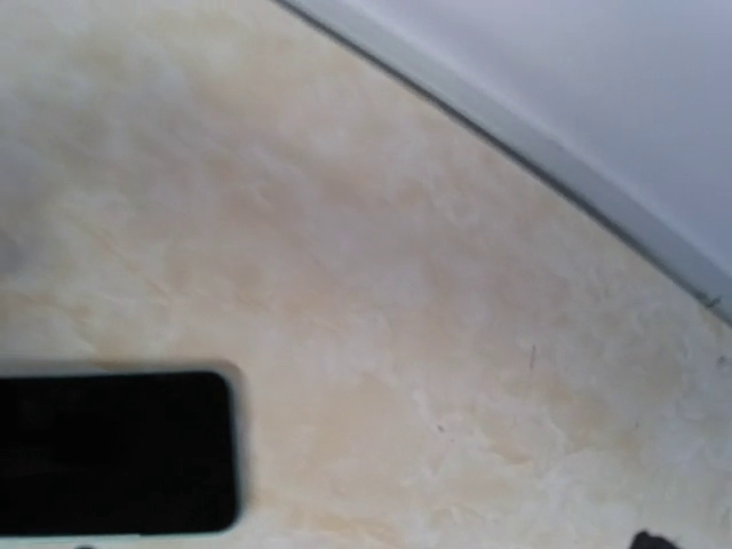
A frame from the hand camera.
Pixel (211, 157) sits 28.9 cm from the camera.
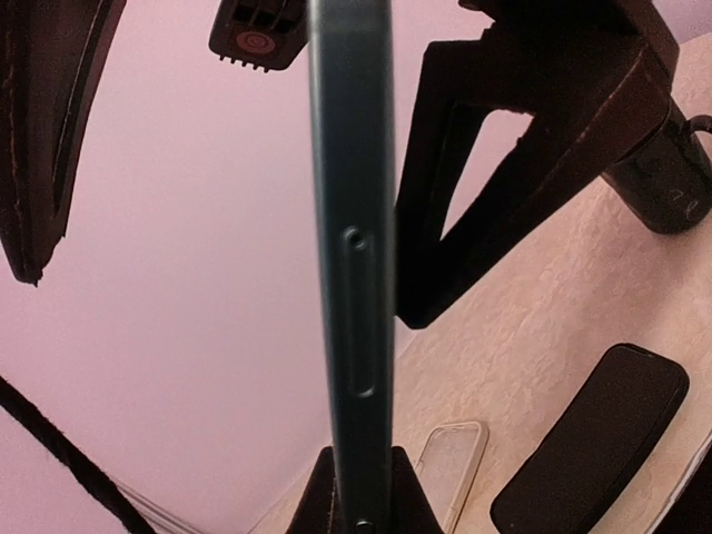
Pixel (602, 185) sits 37.8 cm from the camera.
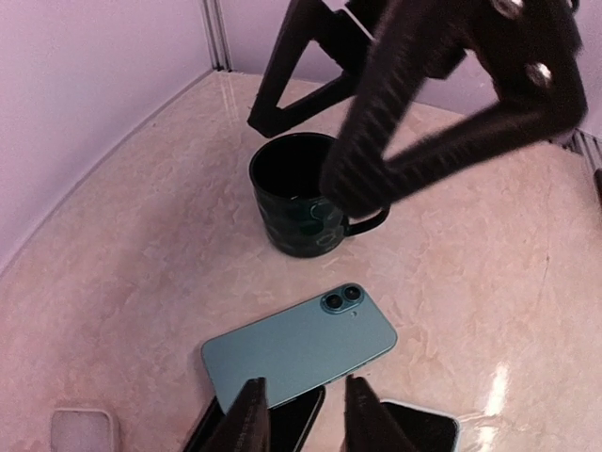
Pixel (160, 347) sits 26.3 cm from the camera.
